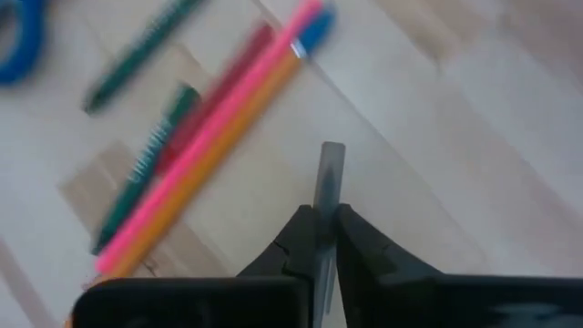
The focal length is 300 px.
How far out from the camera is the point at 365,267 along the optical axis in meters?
0.063

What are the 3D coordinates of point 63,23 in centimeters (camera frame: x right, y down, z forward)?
(-11.7, -7.3, 14.9)

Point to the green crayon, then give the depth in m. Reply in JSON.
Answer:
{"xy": [146, 154], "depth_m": 0.135}

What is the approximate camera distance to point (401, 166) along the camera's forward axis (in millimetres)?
135

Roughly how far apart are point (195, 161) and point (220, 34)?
0.214ft

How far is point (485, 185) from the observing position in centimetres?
13.2

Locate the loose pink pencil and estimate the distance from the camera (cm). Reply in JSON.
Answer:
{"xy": [193, 152], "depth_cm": 13.2}

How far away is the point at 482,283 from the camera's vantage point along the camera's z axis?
0.035 meters

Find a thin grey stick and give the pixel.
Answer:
(327, 178)

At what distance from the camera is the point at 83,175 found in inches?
5.50

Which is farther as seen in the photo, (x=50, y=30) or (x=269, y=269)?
(x=50, y=30)

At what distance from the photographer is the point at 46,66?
5.78 inches

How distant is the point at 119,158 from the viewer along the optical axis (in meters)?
0.140

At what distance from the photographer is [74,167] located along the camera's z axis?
14.0cm

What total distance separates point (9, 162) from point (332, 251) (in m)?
0.159

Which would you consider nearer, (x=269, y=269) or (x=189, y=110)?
(x=269, y=269)

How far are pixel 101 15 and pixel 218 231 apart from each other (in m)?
0.125

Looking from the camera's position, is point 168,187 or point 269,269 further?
point 168,187

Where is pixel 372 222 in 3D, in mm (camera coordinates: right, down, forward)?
(36, 25, 132)

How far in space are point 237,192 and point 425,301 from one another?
106 millimetres
